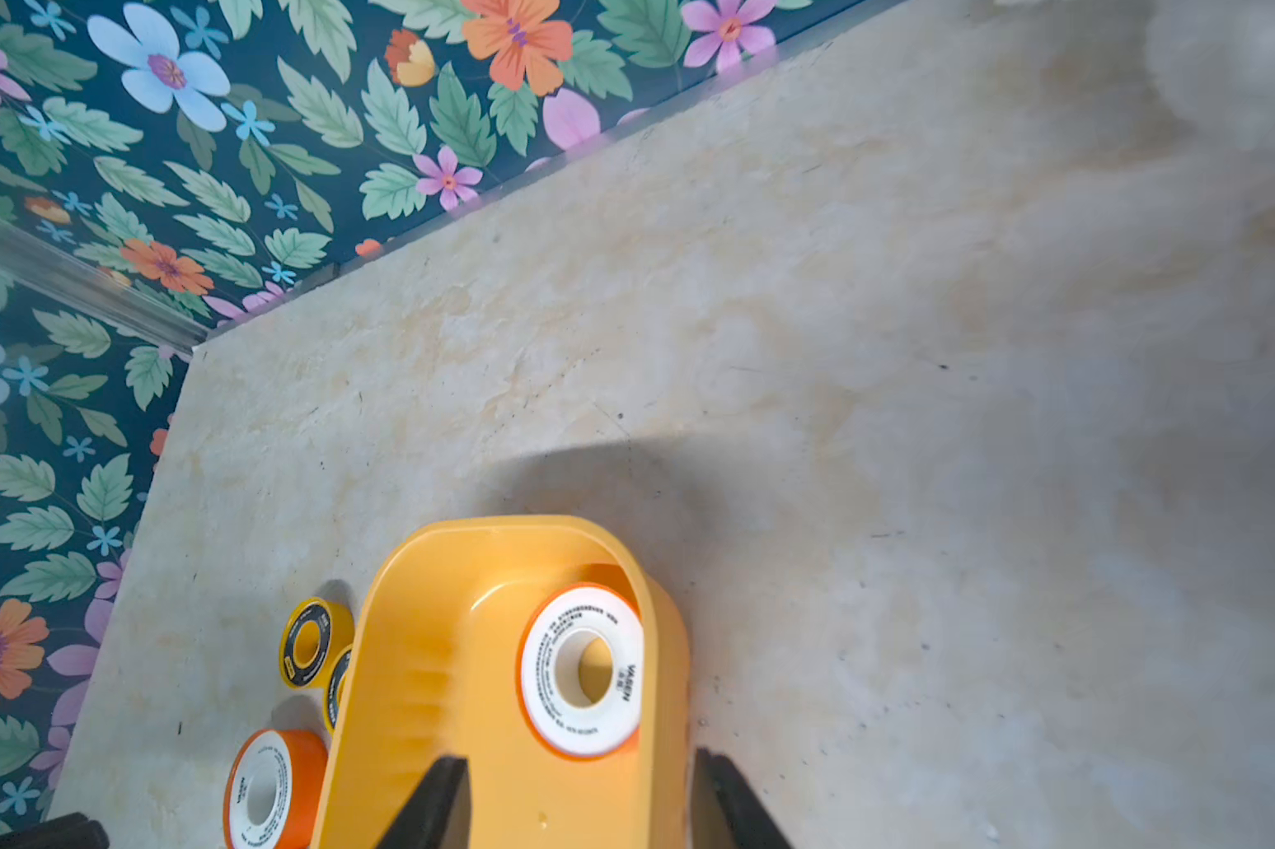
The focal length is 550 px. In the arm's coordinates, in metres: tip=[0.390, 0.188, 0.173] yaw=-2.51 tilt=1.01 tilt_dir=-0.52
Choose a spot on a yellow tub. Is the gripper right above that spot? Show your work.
Yellow tub: pixel (574, 845)
Where the gripper would land: (785, 763)
Offset right in the image ~ -0.095 m
Offset up in the image ~ -0.033 m
Image right, in the arm's axes = (cos(yaw), sin(yaw)) = (cos(-2.51), sin(-2.51)) = (-0.807, -0.590)
Image up, in the arm's axes = (-sin(yaw), cos(yaw)) = (0.590, -0.807)
Move = offset right * image right + offset up * image up = -0.095 * (-0.807, -0.590) + (-0.033) * (0.590, -0.807) = (0.057, 0.083) m
New position = tip + move = (0.390, 0.188) + (0.057, 0.083) = (0.447, 0.271) m
Length of the move = sqrt(0.057**2 + 0.083**2) = 0.101 m
Lined up (within 0.02 m)? 0.101 >= 0.02, so no
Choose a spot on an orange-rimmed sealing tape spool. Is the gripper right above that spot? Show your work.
Orange-rimmed sealing tape spool: pixel (277, 773)
Where the gripper would land: (785, 763)
Offset right in the image ~ -0.302 m
Offset up in the image ~ -0.013 m
Image right, in the arm's axes = (cos(yaw), sin(yaw)) = (cos(-2.51), sin(-2.51)) = (-0.807, -0.590)
Image up, in the arm's axes = (-sin(yaw), cos(yaw)) = (0.590, -0.807)
Move = offset right * image right + offset up * image up = -0.302 * (-0.807, -0.590) + (-0.013) * (0.590, -0.807) = (0.236, 0.189) m
New position = tip + move = (0.390, 0.188) + (0.236, 0.189) = (0.626, 0.377) m
Length of the move = sqrt(0.236**2 + 0.189**2) = 0.302 m
Lined up (within 0.02 m)? 0.302 >= 0.02, so no
